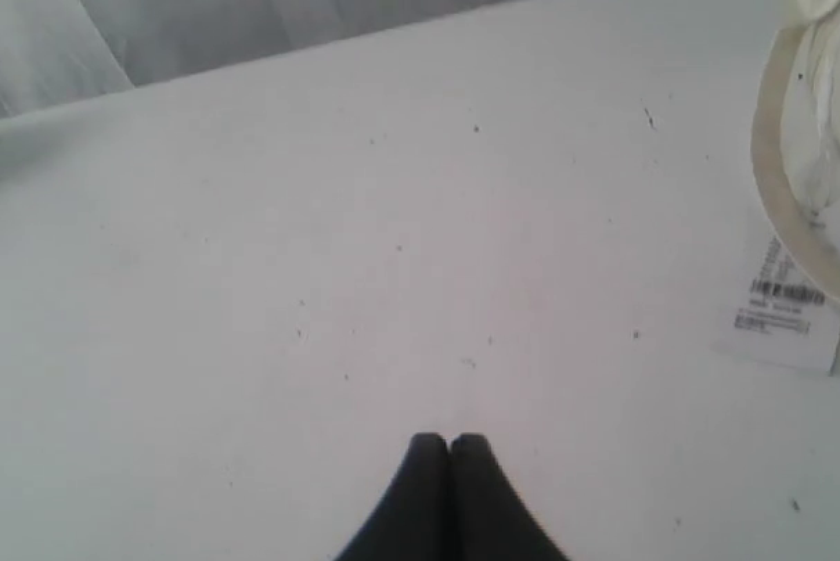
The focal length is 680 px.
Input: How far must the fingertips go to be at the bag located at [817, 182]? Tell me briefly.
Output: About 10.6 in.
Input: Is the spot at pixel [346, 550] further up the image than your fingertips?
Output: No.
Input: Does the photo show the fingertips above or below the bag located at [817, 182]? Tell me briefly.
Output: In the photo, the fingertips are below the bag located at [817, 182].
